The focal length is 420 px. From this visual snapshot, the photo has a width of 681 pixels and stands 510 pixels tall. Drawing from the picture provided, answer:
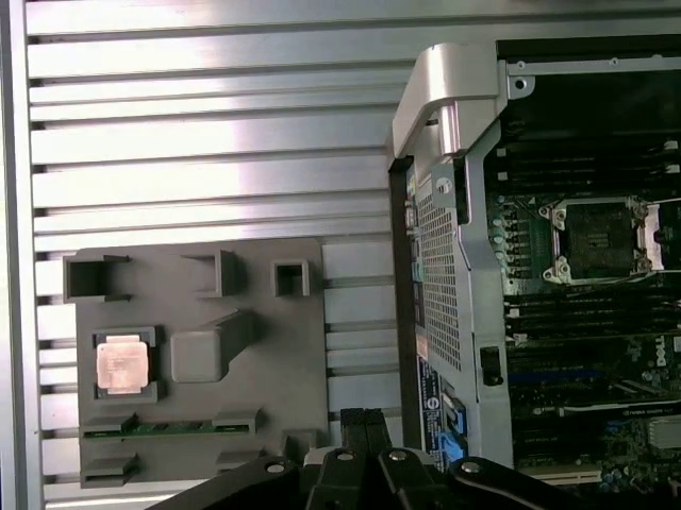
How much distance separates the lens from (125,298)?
1.197 ft

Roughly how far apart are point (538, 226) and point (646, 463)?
22.6 cm

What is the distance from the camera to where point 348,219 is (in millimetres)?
384

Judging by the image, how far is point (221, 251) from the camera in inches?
13.30

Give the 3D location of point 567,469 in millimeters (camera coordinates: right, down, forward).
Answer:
(195, 178, 354)

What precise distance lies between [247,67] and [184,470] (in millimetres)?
367

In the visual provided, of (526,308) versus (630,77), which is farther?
(526,308)

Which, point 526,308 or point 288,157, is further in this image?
point 288,157

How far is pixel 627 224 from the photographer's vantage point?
36.4cm

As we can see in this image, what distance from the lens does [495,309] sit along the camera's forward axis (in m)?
0.213

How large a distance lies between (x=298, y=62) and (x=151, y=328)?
0.273m

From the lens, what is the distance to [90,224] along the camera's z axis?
0.380m

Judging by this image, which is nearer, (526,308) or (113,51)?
(526,308)

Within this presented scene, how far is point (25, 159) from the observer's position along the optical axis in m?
0.381

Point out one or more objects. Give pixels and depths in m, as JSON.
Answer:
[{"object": "grey tray", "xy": [288, 372], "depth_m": 0.373}]

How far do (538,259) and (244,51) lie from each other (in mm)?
325

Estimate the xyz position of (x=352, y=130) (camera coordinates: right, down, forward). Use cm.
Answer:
(1.3, -11.8, 38.7)

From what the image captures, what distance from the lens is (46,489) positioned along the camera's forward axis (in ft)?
1.220
